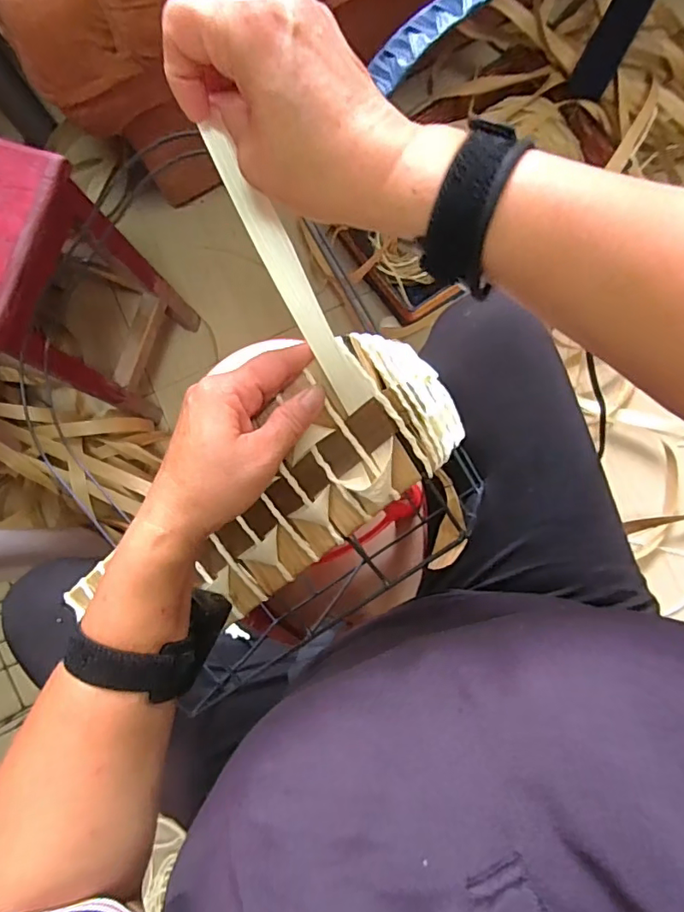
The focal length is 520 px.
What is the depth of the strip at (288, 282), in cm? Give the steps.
Opposite edges: (202, 127), (361, 408)
Physical size ≈ 18.7 cm
Size in pixels = sqrt((361 - 202)^2 + (408 - 127)^2) = 323 px
Distance = focal length * physical size / size in pixels = 520 * 18.7 / 323 = 30.1 cm
